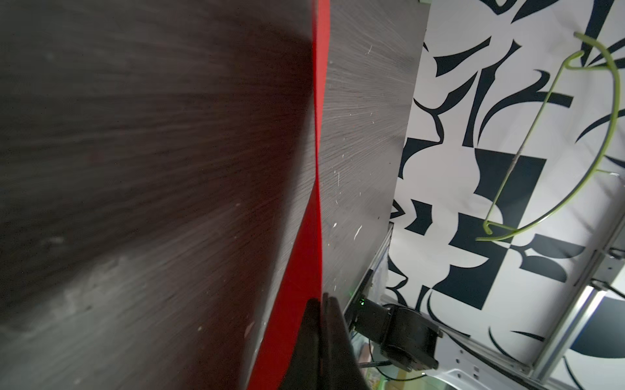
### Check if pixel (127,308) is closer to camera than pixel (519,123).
Yes

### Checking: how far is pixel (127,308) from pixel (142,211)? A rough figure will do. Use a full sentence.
The distance of pixel (127,308) from pixel (142,211) is about 38 mm.

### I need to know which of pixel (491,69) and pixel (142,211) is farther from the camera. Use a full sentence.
Of the two, pixel (491,69) and pixel (142,211), the farther is pixel (491,69).

